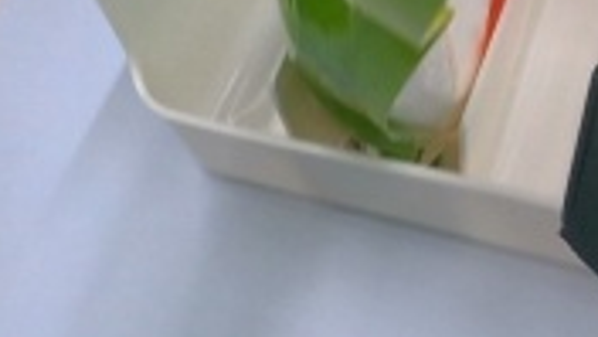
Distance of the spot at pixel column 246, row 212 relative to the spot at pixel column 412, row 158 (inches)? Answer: 3.2in
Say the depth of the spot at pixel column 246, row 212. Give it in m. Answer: 0.272m
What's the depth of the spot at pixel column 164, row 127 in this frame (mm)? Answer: 302mm
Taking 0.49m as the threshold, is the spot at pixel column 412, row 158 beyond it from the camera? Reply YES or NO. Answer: NO
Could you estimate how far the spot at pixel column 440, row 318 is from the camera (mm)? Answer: 239mm
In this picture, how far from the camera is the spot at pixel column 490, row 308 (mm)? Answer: 237mm
